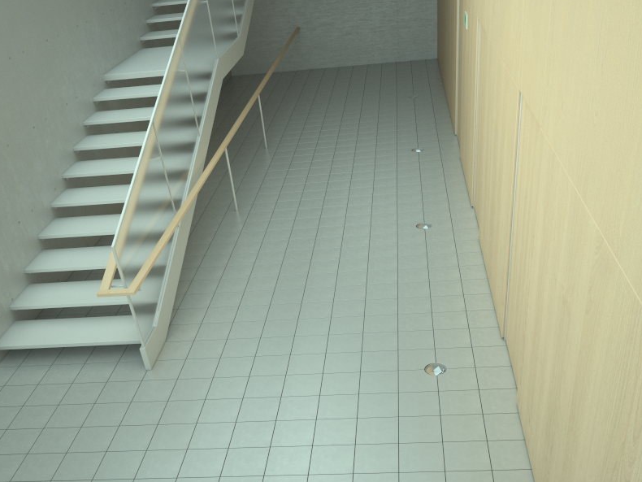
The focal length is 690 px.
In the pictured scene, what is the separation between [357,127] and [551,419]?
930cm

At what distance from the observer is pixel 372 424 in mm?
5134

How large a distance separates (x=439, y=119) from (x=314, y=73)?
16.8 ft

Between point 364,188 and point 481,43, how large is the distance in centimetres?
257

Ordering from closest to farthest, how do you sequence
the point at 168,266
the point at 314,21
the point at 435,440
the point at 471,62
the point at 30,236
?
1. the point at 435,440
2. the point at 168,266
3. the point at 30,236
4. the point at 471,62
5. the point at 314,21

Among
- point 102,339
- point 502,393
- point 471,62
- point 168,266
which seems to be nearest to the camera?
point 502,393

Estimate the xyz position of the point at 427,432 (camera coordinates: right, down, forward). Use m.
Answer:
(0.80, 1.39, 4.97)

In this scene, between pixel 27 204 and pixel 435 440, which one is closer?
pixel 435 440

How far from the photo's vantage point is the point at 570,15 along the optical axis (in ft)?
12.1

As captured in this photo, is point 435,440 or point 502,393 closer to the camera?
point 435,440

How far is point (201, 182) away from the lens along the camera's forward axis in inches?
316

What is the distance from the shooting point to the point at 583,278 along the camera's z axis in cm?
324

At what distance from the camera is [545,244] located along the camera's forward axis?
4163 millimetres

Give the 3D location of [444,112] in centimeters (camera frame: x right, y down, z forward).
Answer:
(216, -213, 1296)

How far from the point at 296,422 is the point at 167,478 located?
3.53ft

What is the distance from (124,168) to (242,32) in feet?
12.9

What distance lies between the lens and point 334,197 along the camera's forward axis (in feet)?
31.9

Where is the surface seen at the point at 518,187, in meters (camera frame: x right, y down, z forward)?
(1.47, -0.38, 5.39)

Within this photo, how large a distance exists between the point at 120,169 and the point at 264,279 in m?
2.16

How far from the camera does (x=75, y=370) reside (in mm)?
6327

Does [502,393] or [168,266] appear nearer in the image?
[502,393]

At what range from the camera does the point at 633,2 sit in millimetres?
2693

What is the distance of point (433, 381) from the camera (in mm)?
5579
